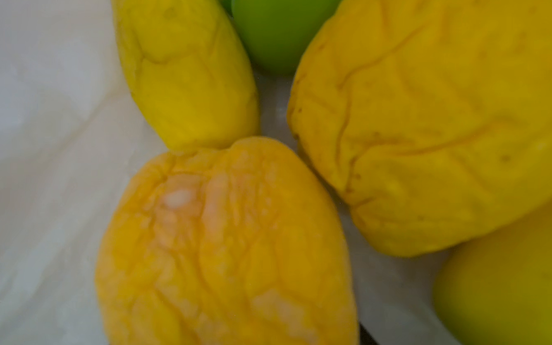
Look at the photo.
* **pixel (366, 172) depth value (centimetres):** 6.7
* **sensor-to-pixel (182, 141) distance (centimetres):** 9.0
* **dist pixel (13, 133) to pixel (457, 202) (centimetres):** 19.8
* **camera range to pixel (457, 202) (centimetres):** 6.2
